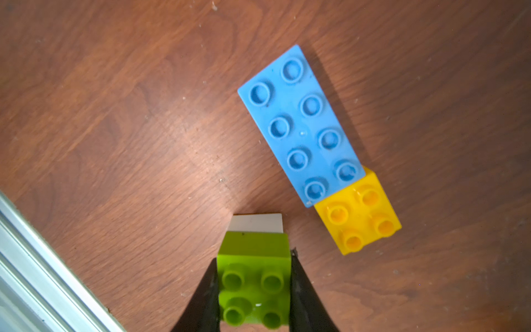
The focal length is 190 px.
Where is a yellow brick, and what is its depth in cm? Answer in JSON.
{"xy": [358, 215], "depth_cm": 8.9}
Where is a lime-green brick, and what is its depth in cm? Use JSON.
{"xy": [252, 276], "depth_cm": 7.9}
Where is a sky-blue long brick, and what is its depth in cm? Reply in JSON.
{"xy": [302, 123], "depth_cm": 8.2}
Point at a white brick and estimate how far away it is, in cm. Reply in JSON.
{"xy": [256, 222], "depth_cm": 10.5}
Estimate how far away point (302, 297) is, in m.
0.070
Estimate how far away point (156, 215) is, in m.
0.123
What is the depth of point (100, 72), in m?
0.103
